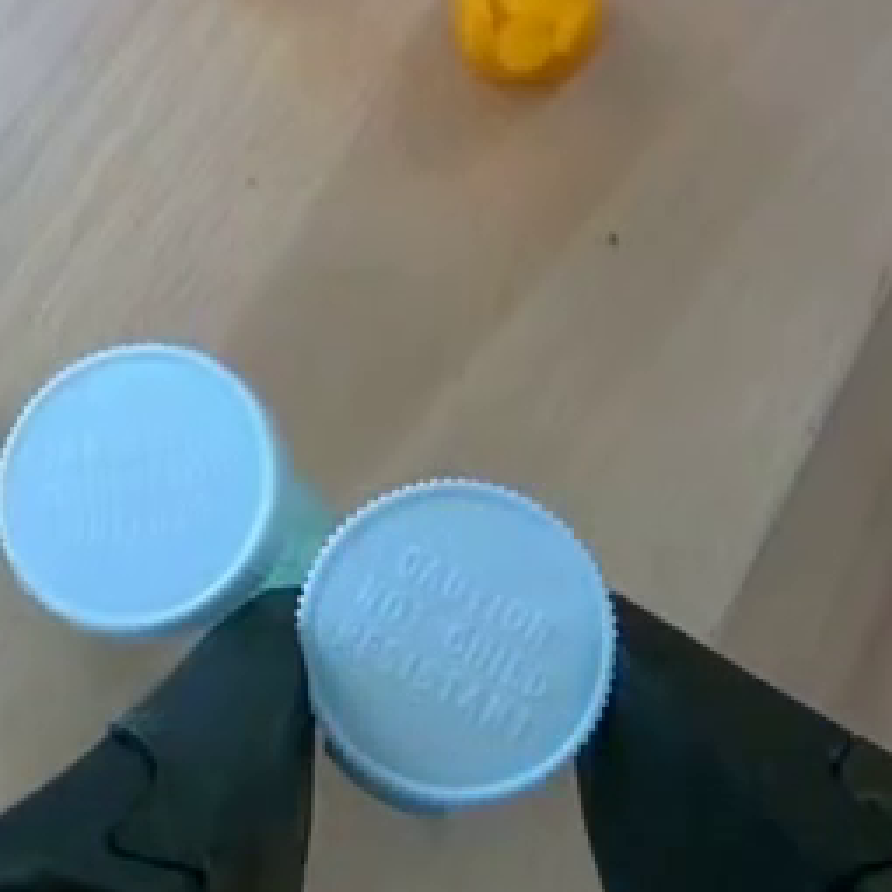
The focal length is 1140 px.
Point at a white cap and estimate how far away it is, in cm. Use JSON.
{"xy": [456, 617], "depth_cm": 9.3}
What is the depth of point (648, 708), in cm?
8.4
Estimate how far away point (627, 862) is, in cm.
8.9
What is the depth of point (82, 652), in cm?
16.1
